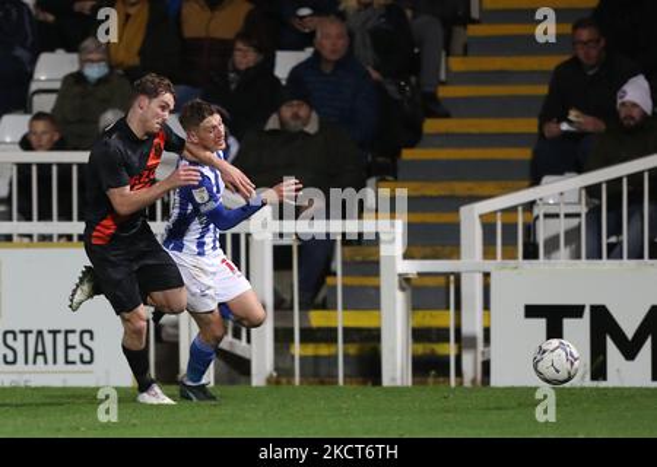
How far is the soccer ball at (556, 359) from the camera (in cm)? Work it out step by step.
Edges: (532, 362), (581, 362)
Physical span: about 30.1 cm
Span in the image = 581 - 532 = 49 px
Focal length: about 2260 px
Depth = focal length * physical span / span in the image = 2260 * 30.1 / 49 = 1388.3 cm
